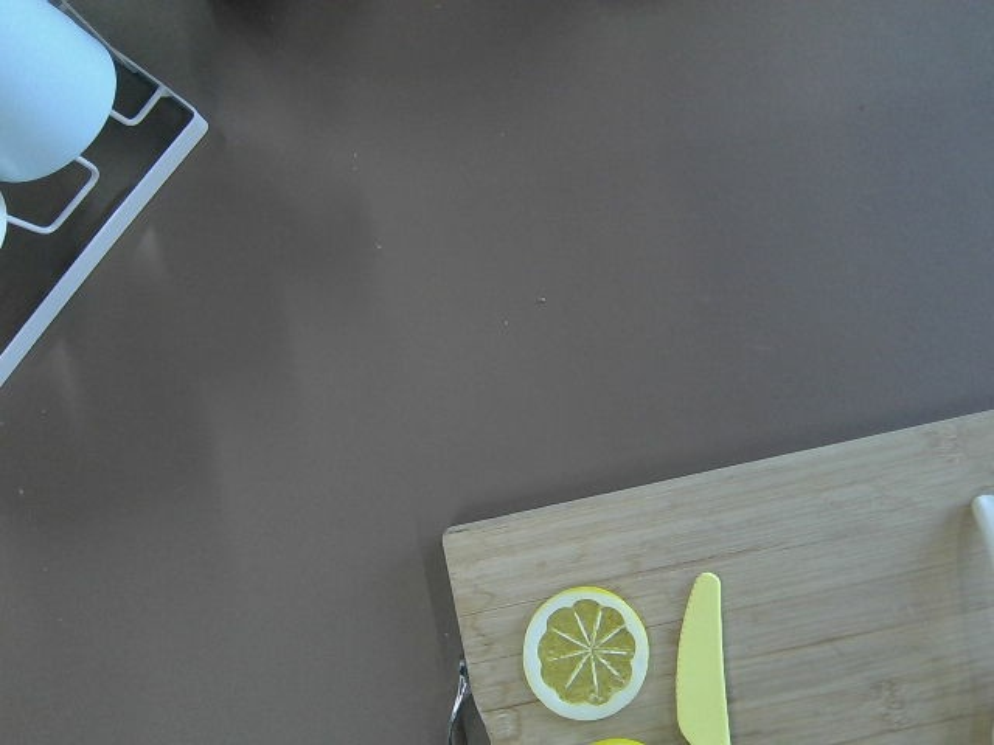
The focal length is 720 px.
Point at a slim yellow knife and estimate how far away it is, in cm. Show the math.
Location: (702, 706)
Endpoints: (677, 661), (723, 658)
Size in pixels = √((723 - 677)² + (661 - 658)²) = 46 px
Physical size ≈ 2.1 cm
Depth = focal length × physical size / size in pixels = 720 × 2.1 / 46 = 32.9 cm
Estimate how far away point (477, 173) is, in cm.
38.6
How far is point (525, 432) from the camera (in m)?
0.366
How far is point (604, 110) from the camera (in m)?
0.388
